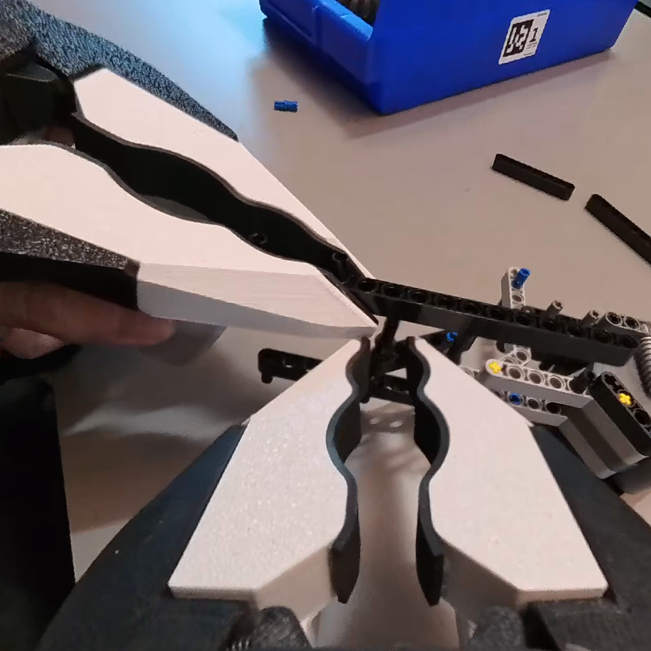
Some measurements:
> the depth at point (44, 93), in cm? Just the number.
13.5
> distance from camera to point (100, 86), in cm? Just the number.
14.0
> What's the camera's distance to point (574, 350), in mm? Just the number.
126
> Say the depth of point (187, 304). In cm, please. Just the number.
11.6
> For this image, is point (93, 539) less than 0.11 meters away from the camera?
No.
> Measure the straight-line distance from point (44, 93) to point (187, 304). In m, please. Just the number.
0.068
